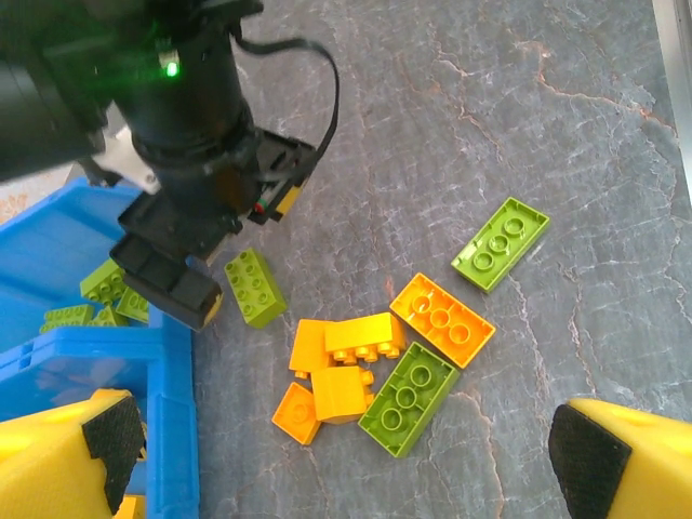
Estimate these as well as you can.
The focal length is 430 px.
Q: What distance is there between the point at <615, 473> and the orange flat brick @ <441, 319>? Roughly is fine. Tell me briefly.
A: Roughly 20 cm.
Q: I'm trying to tell which is farther from the camera, the point at <186, 230> or the orange flat brick @ <441, 319>. Tell me briefly.
A: The orange flat brick @ <441, 319>.
Q: How far is the point at <442, 474> from me, looking through this camera? Roughly is fine. Tell me briefly.
A: Roughly 26 cm from the viewpoint.
Q: Can you estimate how far the lime flat brick @ <411, 398> is from the point at <442, 474>? Roughly is fine. Answer in a sentence.
A: It comes to 5 cm.
Q: Depth reading at the point at <96, 283>? Roughly is fine. Tell me briefly.
A: Around 42 cm.
Q: Quick check: how far is the point at <340, 251> from the point at <328, 268>? Roughly is fine. Answer in a sentence.
A: They're about 2 cm apart.
Q: What's the range from the camera to the point at <615, 473>? Roughly is fine. Tell me briefly.
A: Around 7 cm.
Q: Order the point at <328, 268> and the lime flat brick @ <411, 398> by distance to the camera: which is closest? Answer in a sentence.
A: It looks like the lime flat brick @ <411, 398> is nearer.
